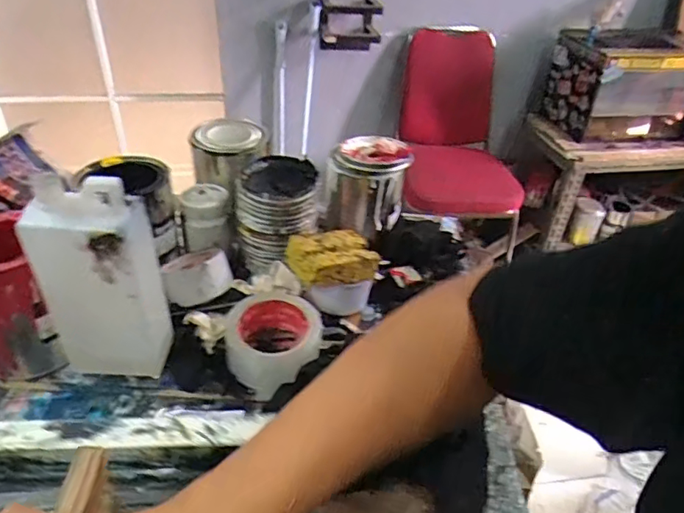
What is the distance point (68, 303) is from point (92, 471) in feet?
0.730

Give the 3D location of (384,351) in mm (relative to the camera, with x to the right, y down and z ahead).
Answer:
(29, 66, 370)

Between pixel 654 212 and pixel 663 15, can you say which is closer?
pixel 663 15

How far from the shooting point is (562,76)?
77.20 inches

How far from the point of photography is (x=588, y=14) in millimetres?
2358

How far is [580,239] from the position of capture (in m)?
2.167

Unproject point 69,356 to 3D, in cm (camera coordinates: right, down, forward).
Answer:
(-28.6, 10.4, 56.2)

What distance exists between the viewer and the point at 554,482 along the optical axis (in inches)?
54.01

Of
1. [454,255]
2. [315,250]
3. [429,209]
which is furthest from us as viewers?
[429,209]

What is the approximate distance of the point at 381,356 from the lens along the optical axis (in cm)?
36.7

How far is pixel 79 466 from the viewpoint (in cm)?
34.5

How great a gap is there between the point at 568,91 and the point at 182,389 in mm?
1894

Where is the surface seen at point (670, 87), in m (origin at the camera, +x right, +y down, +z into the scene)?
(1.214, -0.627, 1.984)

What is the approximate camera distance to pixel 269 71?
6.275ft

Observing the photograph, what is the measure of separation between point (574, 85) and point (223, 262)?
173.9cm

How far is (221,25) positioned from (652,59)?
150.5 centimetres

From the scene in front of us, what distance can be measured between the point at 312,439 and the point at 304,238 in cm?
37.4

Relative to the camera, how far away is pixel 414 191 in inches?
66.48

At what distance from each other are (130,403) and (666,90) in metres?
2.194

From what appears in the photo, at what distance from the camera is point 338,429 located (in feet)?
1.054

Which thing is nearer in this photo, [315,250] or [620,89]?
[315,250]

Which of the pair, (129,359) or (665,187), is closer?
(129,359)

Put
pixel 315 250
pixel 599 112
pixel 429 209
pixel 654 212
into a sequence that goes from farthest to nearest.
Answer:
1. pixel 654 212
2. pixel 599 112
3. pixel 429 209
4. pixel 315 250
